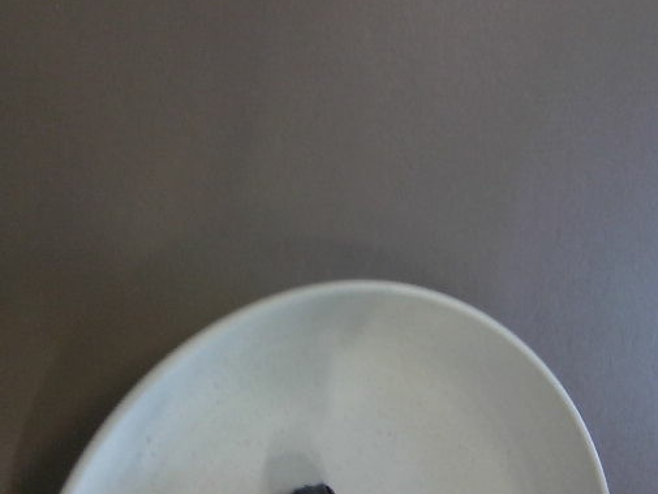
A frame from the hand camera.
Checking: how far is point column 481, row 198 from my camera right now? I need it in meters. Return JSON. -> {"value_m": 0.243}
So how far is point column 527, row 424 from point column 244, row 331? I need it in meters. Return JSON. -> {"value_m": 0.113}
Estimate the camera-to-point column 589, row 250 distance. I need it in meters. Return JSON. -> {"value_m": 0.261}
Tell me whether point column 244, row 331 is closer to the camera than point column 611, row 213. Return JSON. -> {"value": true}
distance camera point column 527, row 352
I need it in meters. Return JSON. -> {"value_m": 0.217}
